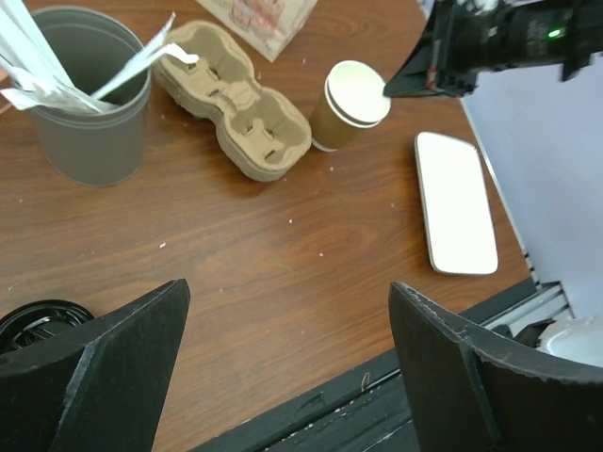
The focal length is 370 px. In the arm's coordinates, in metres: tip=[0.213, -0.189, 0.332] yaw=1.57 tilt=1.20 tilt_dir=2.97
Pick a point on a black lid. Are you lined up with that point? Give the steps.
Black lid: at (34, 322)
Going straight down, the gripper lands at: (184, 329)
Error right in the picture ~ -0.142 m
Error up in the picture ~ 0.002 m
Picture right, in the arm's axes = (cos(yaw), sin(yaw)) = (cos(1.57), sin(1.57)) = (0.001, 1.000)
Picture up, in the arm's axes = (-sin(yaw), cos(yaw)) = (-1.000, 0.001)
Move = error right * picture right + error up * picture up = -0.142 * (0.001, 1.000) + 0.002 * (-1.000, 0.001) = (-0.002, -0.142) m
New position = tip + move = (0.213, -0.189) + (-0.002, -0.142) = (0.211, -0.331) m
Distance to move = sqrt((-0.002)**2 + (-0.142)**2) = 0.142 m
Lined up (within 0.02 m)? 0.142 >= 0.02, so no
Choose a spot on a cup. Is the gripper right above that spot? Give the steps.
Cup: at (352, 104)
Going straight down, the gripper lands at: (184, 329)
Error right in the picture ~ 0.158 m
Error up in the picture ~ 0.269 m
Picture right, in the arm's axes = (cos(yaw), sin(yaw)) = (cos(1.57), sin(1.57)) = (0.001, 1.000)
Picture up, in the arm's axes = (-sin(yaw), cos(yaw)) = (-1.000, 0.001)
Move = error right * picture right + error up * picture up = 0.158 * (0.001, 1.000) + 0.269 * (-1.000, 0.001) = (-0.269, 0.158) m
New position = tip + move = (0.213, -0.189) + (-0.269, 0.158) = (-0.056, -0.031) m
Distance to move = sqrt((-0.269)**2 + 0.158**2) = 0.312 m
Lined up (within 0.02 m)? 0.312 >= 0.02, so no
